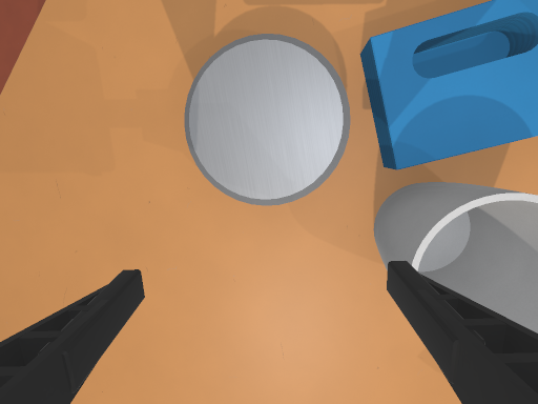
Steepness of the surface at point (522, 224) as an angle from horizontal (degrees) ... 88
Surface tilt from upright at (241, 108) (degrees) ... 90
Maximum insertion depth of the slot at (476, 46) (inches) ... 0.9
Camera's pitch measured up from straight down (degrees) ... 11
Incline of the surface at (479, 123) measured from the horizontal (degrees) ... 0
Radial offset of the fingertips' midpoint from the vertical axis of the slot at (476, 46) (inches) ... 5.1
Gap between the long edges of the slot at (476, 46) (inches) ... 0.7
